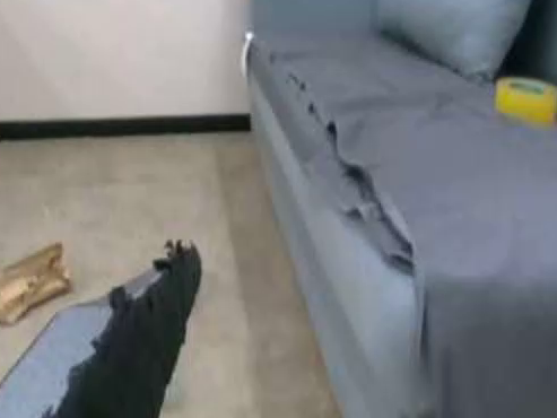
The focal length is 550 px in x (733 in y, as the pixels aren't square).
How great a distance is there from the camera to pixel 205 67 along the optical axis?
1938 mm

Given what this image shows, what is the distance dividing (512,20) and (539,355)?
32.65 inches

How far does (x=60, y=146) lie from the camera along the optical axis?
186.6 cm

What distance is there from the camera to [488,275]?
0.523 meters

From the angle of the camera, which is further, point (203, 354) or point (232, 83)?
point (232, 83)

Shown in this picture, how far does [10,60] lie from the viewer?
72.76 inches

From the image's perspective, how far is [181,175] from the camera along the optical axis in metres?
1.680

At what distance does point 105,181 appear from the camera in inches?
64.75

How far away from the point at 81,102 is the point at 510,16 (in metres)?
1.334

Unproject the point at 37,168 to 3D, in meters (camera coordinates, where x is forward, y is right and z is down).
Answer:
(1.714, -0.662, -0.079)

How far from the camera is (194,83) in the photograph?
1.946 meters

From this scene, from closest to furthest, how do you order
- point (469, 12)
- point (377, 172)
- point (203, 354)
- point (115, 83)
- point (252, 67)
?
point (377, 172) < point (203, 354) < point (469, 12) < point (252, 67) < point (115, 83)

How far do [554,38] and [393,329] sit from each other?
3.191ft

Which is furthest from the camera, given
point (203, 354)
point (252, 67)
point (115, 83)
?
point (115, 83)

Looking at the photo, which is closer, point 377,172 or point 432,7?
point 377,172

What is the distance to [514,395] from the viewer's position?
0.534m

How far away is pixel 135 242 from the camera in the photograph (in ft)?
4.431

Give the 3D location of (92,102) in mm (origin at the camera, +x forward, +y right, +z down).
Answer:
(1909, -574, -248)

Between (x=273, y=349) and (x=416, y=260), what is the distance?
20.64 inches

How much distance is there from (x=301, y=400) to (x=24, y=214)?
2.908ft

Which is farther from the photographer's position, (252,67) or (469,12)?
(252,67)

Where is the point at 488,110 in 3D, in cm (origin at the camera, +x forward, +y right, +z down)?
(100.0, 39.7, -14.2)

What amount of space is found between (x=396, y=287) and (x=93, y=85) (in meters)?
1.556
